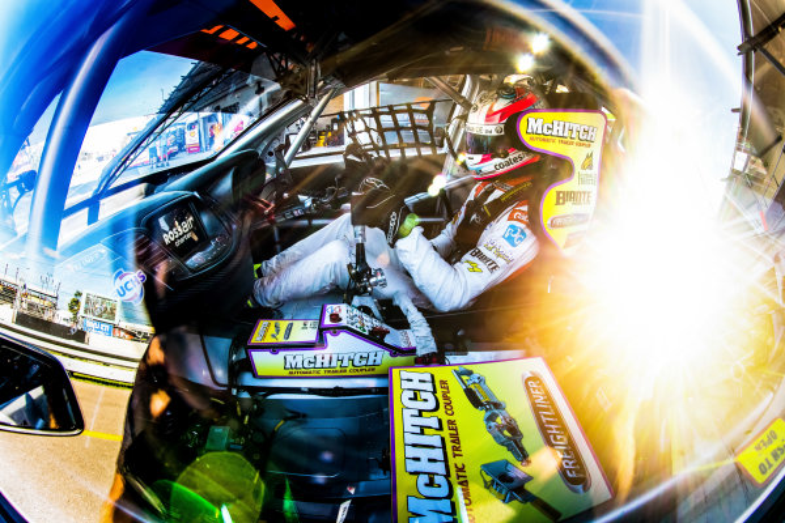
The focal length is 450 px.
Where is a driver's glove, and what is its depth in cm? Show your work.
Position in the image: (380, 212)
Edge pixels: (352, 198), (402, 222)
Span in the image = √((402 − 352)² + (222 − 198)²) = 55 px
Actual span ≈ 15.7 cm
Depth = focal length × actual span ÷ span in the image = 450 × 15.7 ÷ 55 = 128.5 cm
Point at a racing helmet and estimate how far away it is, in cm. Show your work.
Position in the image: (499, 131)
Edge pixels: (480, 179), (514, 83)
Span in the image = √((514 − 480)² + (179 − 83)²) = 102 px
Actual span ≈ 31.7 cm
Depth = focal length × actual span ÷ span in the image = 450 × 31.7 ÷ 102 = 139.9 cm
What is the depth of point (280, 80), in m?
1.125
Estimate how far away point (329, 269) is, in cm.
139.4
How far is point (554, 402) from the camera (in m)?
0.959
